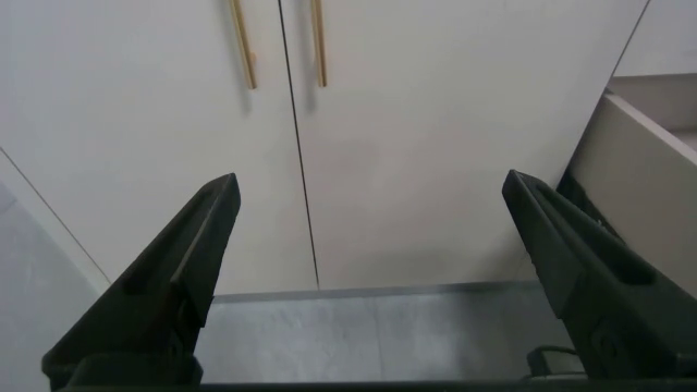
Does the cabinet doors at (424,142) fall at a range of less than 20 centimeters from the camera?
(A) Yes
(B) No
(B) No
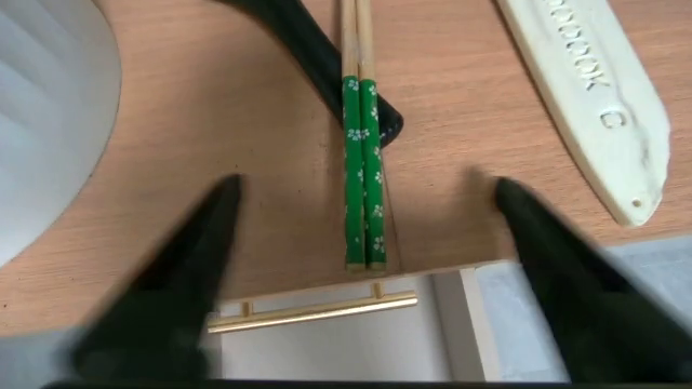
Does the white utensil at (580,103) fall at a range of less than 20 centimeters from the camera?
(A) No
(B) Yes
(B) Yes
